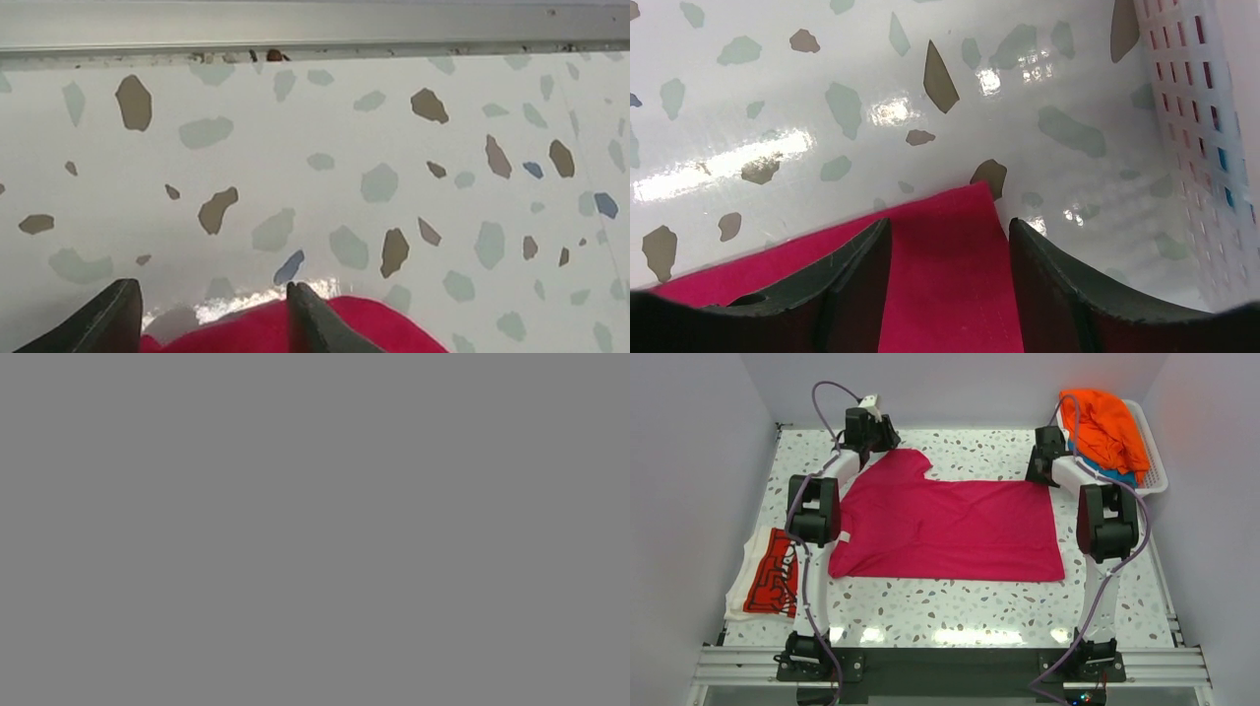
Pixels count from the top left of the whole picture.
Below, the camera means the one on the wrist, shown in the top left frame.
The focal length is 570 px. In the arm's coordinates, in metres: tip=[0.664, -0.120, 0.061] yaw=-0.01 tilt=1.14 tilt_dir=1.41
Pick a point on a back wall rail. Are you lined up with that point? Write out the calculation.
Back wall rail: pixel (204, 25)
Spot straight below the gripper: (172, 305)
Gap right in the picture ≈ 0.010 m
Gap up in the picture ≈ 0.110 m
Picture right, in the arm's axes = (cos(yaw), sin(yaw)) = (cos(-0.01), sin(-0.01)) = (1.000, -0.010)
Picture up, in the arm's axes = (-sin(yaw), cos(yaw)) = (0.010, 1.000)
Move = gap right × picture right + gap up × picture up = 0.010 × (1.000, -0.010) + 0.110 × (0.010, 1.000) = (0.011, 0.110) m
Target = tip + move = (0.664, -0.120) + (0.011, 0.110) = (0.675, -0.010) m
Distance to move = √(0.011² + 0.110²) = 0.111 m
Lined up (within 0.02 m)? 0.111 ≥ 0.02, so no
